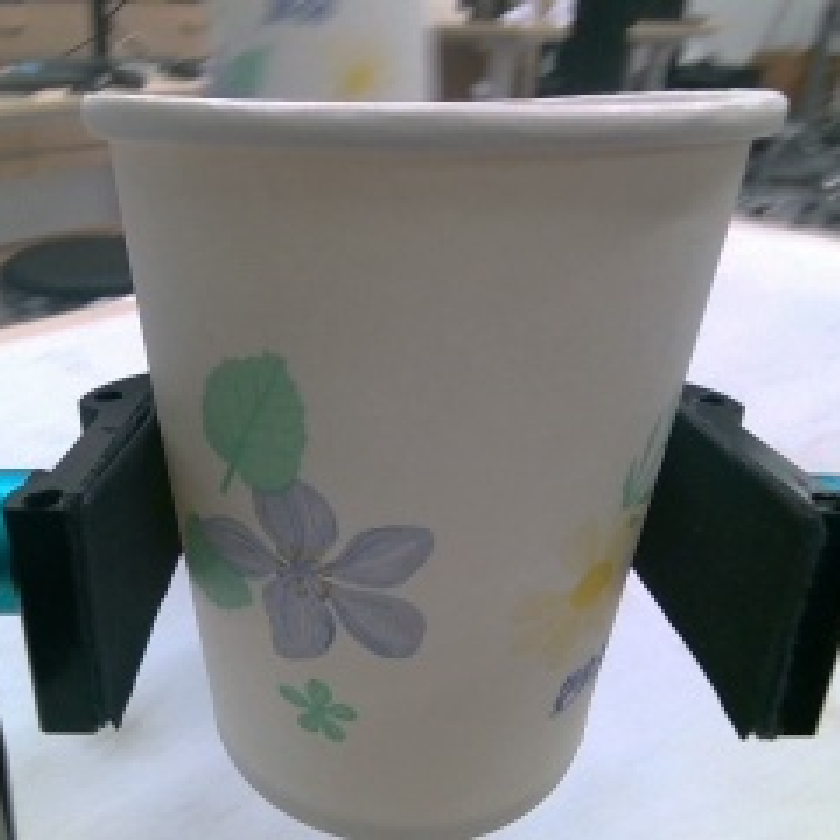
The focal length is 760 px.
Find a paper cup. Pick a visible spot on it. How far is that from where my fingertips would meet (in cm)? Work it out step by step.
Where the fingertips would meet: at (397, 469), depth: about 11.4 cm
Paper cup: at (299, 47), depth: about 17.3 cm
Ahead = object depth - fingertip depth = 17.3 - 11.4 = 5.9 cm
Right of the fingertips: about -1.7 cm
Down from the fingertips: about -9.2 cm
Distance = sqrt(ahead^2 + right^2 + down^2) = sqrt(5.9^2 + (-1.7)^2 + (-9.2)^2) = 11.1 cm
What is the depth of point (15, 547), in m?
0.072
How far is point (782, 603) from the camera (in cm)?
7.0
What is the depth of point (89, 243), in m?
1.299
